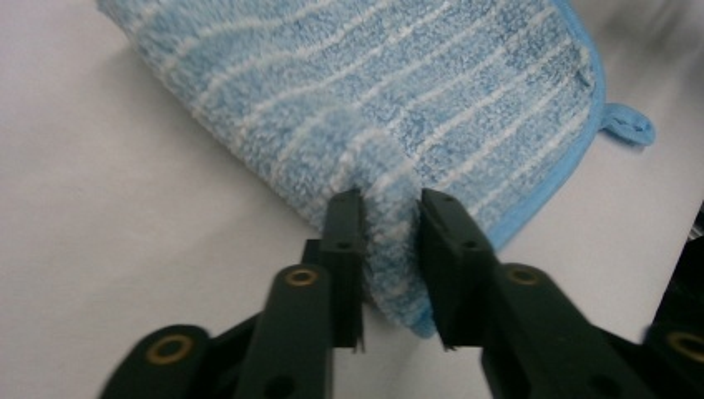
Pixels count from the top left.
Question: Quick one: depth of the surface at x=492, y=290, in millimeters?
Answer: 67 mm.

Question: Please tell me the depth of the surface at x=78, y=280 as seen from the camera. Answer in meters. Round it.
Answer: 0.10 m.

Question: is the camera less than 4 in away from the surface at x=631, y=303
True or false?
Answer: False.

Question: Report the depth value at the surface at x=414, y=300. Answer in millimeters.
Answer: 92 mm.

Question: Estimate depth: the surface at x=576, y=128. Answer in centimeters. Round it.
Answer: 17 cm.

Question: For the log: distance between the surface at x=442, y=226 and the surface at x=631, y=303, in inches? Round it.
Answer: 4 in.

